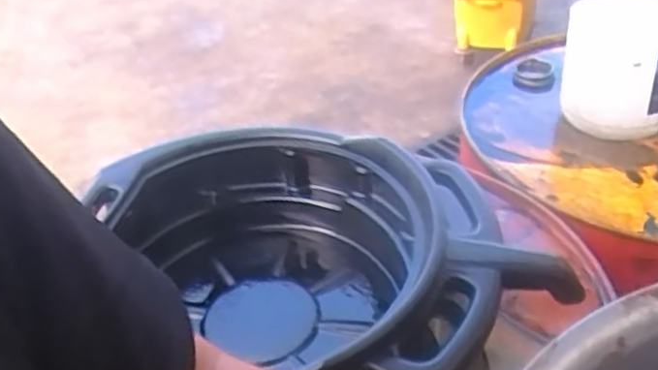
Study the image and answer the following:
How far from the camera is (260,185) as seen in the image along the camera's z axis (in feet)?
2.776

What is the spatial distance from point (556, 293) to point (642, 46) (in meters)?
0.407

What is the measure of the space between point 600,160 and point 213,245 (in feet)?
1.643

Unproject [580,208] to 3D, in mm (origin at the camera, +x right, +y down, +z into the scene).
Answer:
(302, 28, 835)

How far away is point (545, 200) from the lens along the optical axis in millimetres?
860

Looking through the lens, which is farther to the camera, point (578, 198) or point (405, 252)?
point (578, 198)

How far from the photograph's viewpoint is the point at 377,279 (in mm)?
768

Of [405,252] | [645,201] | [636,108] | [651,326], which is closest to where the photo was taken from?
[651,326]

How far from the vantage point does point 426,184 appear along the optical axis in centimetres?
70.8

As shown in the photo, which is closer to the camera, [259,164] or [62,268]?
[62,268]

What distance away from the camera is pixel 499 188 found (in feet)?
2.823

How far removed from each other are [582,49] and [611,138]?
12.4cm

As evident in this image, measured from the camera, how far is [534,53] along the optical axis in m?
1.108

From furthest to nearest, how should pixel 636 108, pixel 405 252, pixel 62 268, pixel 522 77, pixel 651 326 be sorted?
1. pixel 522 77
2. pixel 636 108
3. pixel 405 252
4. pixel 651 326
5. pixel 62 268

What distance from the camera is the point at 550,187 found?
873 millimetres

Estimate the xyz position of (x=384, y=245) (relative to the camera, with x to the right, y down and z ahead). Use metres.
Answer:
(0.061, 0.065, 0.767)

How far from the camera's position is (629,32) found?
891 millimetres

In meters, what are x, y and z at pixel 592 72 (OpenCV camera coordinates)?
(0.350, -0.150, 0.917)

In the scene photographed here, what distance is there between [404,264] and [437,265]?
0.405 feet

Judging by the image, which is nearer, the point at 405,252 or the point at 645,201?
the point at 405,252

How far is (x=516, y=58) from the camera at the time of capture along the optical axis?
109.2cm

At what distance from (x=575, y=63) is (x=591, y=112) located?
7.0 cm

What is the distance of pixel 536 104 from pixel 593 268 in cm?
36.8
